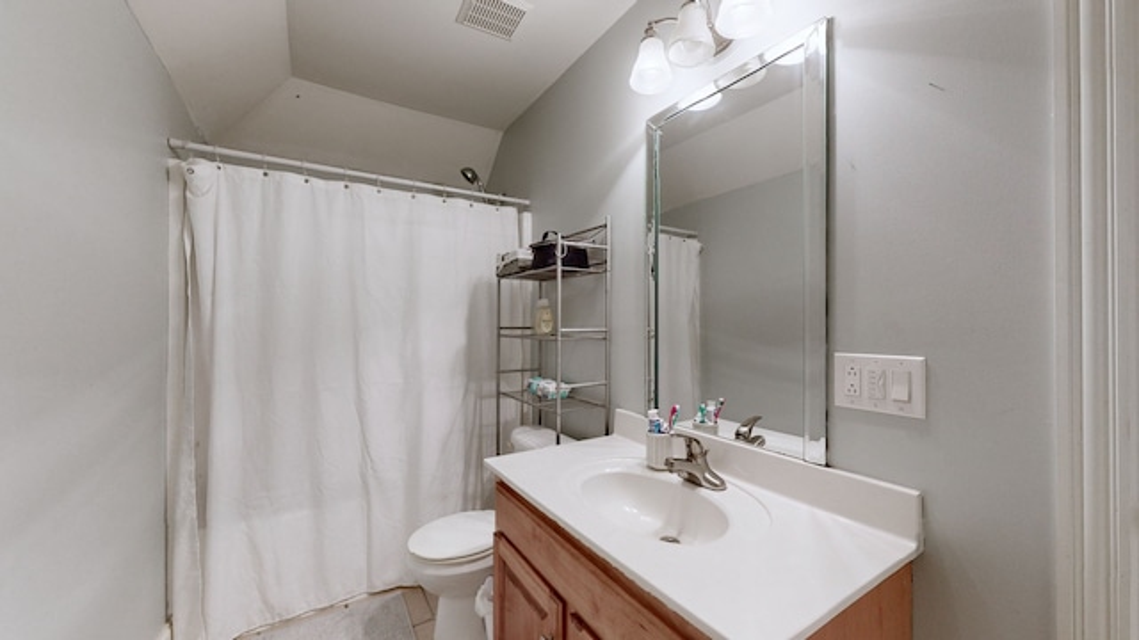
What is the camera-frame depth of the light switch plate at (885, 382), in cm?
82.3
